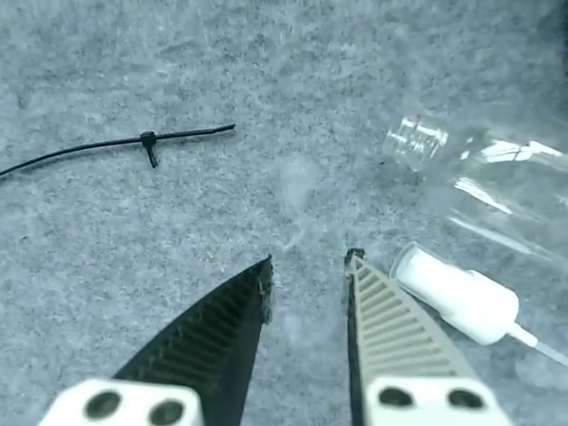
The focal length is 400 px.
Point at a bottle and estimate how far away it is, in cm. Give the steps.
Location: (493, 170)
Edge pixels: (466, 227), (517, 107)
Size in pixels = √((517 - 466)² + (227 - 107)²) = 130 px
Real size ≈ 4.5 cm
Distance = focal length × real size / size in pixels = 400 × 4.5 / 130 = 13.8 cm
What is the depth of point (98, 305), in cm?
18.1
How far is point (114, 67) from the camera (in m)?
0.150
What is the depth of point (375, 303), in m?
0.110
